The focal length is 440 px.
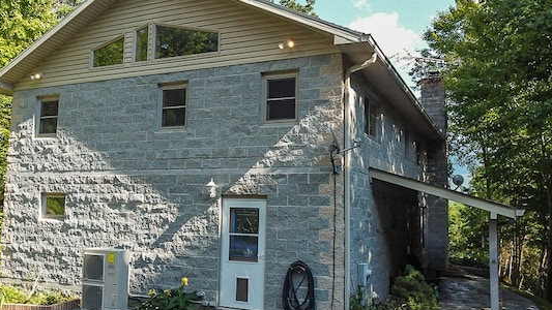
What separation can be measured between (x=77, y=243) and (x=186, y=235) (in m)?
2.68

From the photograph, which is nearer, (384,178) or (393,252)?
(384,178)

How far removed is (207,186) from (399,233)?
18.0 feet

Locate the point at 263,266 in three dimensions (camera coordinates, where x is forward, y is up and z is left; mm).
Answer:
(7334, -1871, 211)

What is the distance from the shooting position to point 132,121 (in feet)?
28.6

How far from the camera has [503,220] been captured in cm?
1661

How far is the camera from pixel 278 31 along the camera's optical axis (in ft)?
25.0

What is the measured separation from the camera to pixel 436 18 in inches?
906

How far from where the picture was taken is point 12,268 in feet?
30.9

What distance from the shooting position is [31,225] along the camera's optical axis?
9420mm

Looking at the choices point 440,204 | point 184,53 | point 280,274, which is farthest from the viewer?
point 440,204

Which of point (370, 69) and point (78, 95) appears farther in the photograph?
point (78, 95)

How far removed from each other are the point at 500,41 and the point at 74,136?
10.5m

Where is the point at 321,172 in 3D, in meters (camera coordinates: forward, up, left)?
(7.10, -0.28, -0.73)

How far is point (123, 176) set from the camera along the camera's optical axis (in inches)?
340

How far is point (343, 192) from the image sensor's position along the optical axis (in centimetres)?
696

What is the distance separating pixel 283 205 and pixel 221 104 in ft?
7.23

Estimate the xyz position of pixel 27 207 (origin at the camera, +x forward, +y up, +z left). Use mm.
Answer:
(9561, -1163, 5530)

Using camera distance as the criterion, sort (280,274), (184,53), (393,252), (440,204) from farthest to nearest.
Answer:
(440,204)
(393,252)
(184,53)
(280,274)

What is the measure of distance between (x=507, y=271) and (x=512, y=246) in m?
1.26

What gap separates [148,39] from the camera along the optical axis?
28.8 ft

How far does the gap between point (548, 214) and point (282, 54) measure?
1088 cm

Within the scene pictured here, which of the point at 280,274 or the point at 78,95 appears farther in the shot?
the point at 78,95
